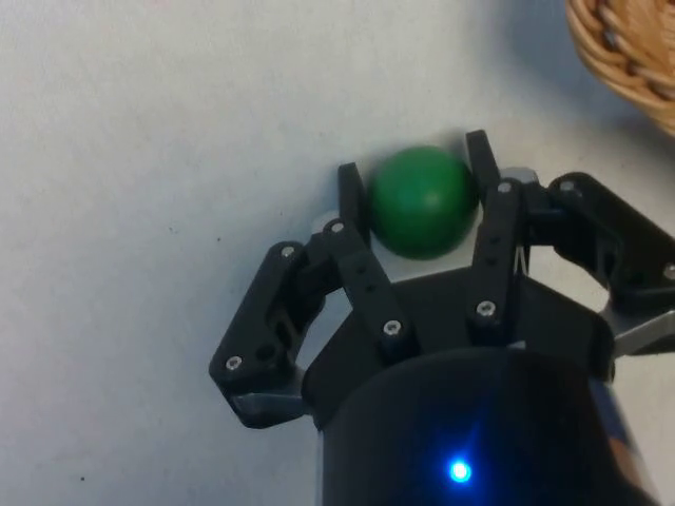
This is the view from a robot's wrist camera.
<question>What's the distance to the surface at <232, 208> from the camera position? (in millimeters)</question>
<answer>Its depth is about 267 mm.</answer>
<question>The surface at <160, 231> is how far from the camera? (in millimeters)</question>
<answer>It's 270 mm away.</answer>
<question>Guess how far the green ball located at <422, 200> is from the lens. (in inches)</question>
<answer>It's about 8.9 in away.</answer>
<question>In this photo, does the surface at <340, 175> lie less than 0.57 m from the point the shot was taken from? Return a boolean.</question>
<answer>True</answer>
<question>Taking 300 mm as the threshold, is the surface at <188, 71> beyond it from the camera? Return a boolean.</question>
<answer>False</answer>
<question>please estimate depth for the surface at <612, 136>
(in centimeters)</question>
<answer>Somewhere near 26.2 cm.</answer>
